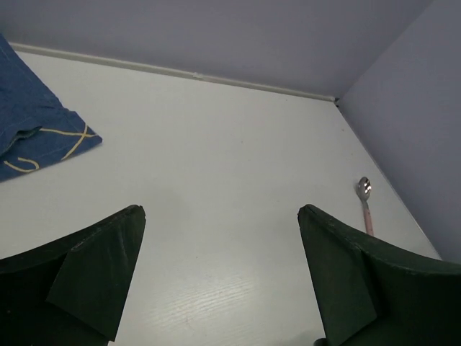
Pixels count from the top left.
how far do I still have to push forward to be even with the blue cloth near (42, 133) Approx. 23.1 centimetres.
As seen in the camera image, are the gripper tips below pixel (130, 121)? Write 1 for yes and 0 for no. 1.
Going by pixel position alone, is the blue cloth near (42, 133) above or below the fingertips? Above.
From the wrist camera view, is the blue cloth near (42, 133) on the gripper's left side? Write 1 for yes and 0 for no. 1
